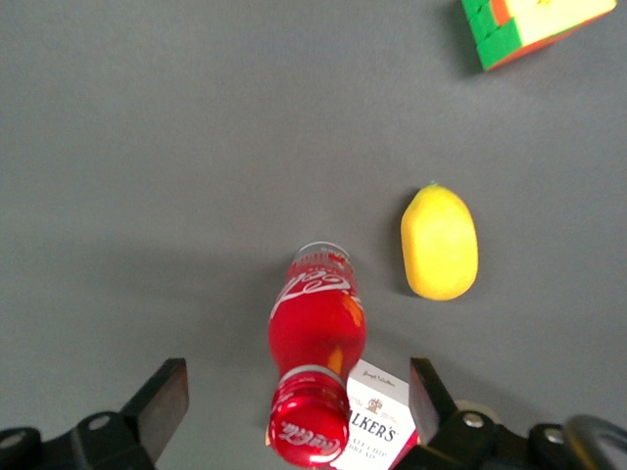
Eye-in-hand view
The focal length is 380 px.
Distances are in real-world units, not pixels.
* **range the spot at pixel (85, 424) to the spot at pixel (106, 438):** 1 centimeter
* **point-to-point distance the spot at pixel (562, 92)–the spot at pixel (397, 302):** 20 centimeters
* **depth margin the spot at pixel (397, 302) over the spot at pixel (413, 225):** 4 centimeters
* **the spot at pixel (413, 225) → the spot at pixel (540, 81) length:** 14 centimeters
* **the spot at pixel (562, 92) minus the spot at pixel (85, 424) depth:** 18 centimeters
